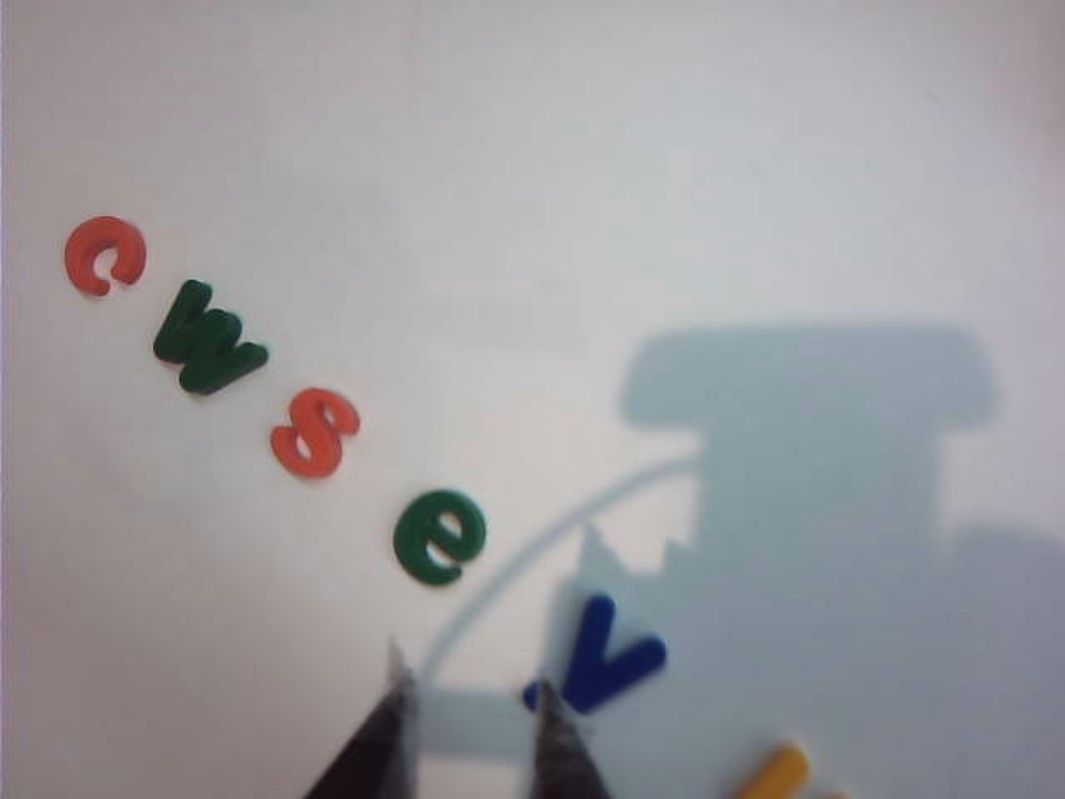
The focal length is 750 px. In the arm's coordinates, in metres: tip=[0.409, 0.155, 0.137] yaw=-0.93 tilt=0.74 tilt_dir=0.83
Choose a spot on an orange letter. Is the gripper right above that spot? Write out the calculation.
Orange letter: pixel (308, 406)
Spot straight below the gripper: (576, 613)
Error right in the picture ≈ -0.074 m
Error up in the picture ≈ 0.053 m
Picture right, in the arm's axes = (cos(yaw), sin(yaw)) = (cos(-0.93), sin(-0.93)) = (0.598, -0.802)
Picture up, in the arm's axes = (-sin(yaw), cos(yaw)) = (0.802, 0.598)
Move = error right × picture right + error up × picture up = -0.074 × (0.598, -0.802) + 0.053 × (0.802, 0.598) = (-0.002, 0.091) m
Target = tip + move = (0.409, 0.155) + (-0.002, 0.091) = (0.407, 0.246) m
Length of the move = √((-0.002)² + 0.091²) = 0.091 m
Lined up (within 0.02 m)? 0.091 ≥ 0.02, so no
